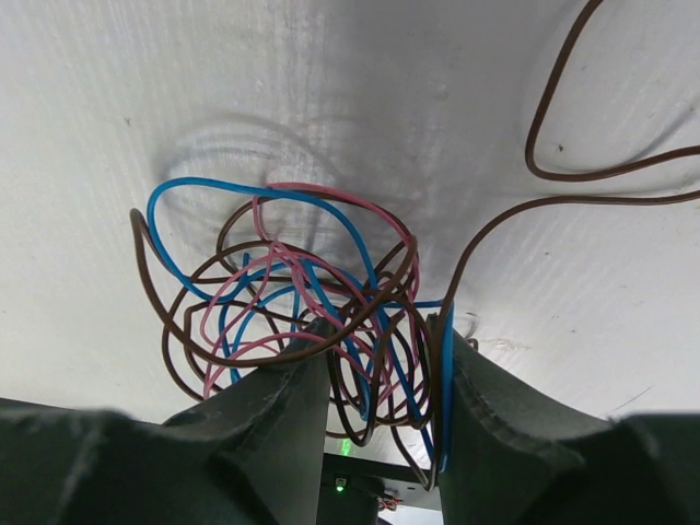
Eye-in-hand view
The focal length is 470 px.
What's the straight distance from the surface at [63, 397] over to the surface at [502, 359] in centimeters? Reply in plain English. My estimate is 26.2 centimetres.
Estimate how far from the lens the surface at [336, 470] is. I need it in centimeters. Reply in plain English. 32.2 centimetres.
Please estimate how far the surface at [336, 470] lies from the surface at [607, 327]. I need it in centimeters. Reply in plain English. Roughly 22.7 centimetres in a straight line.
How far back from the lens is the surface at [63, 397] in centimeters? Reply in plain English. Somewhere near 29.5 centimetres.
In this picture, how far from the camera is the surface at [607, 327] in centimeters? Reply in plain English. 15.6 centimetres, roughly.
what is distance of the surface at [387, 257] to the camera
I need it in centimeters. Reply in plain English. Estimated at 14.2 centimetres.
